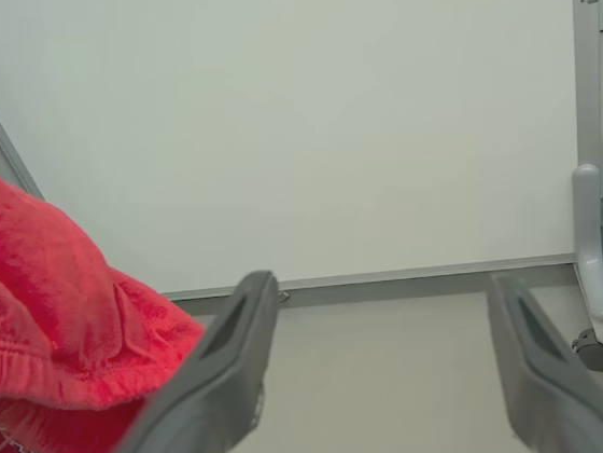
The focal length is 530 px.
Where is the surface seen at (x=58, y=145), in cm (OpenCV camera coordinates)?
(-42.8, -14.4, 99.4)

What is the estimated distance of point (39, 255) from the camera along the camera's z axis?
199 millimetres

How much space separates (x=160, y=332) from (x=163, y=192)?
2.553 feet

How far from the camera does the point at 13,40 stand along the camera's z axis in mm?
906

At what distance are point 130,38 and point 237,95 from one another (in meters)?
0.182

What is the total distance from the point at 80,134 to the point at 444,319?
715 mm

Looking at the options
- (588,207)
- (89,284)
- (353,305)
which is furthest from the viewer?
(353,305)

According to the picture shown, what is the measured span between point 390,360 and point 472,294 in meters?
0.205

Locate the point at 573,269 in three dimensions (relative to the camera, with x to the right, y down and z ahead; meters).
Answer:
(0.485, 0.076, 0.890)

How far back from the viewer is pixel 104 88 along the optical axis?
2.986ft

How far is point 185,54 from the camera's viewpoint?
842 mm

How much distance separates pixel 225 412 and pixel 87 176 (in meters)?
1.010

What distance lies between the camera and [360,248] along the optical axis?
94.2 cm

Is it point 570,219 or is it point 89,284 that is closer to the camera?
point 89,284

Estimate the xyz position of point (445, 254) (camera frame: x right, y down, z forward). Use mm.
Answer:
(253, 49, 903)

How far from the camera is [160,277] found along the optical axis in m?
1.096

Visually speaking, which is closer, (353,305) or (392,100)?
(392,100)

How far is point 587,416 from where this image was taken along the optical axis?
0.227ft

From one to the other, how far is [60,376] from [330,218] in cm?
74.7

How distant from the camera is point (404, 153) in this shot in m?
0.829

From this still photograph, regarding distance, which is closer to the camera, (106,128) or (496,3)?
(496,3)

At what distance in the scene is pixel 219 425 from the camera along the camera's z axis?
0.265 feet

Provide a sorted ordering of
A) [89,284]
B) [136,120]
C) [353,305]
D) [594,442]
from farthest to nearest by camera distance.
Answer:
[353,305], [136,120], [89,284], [594,442]
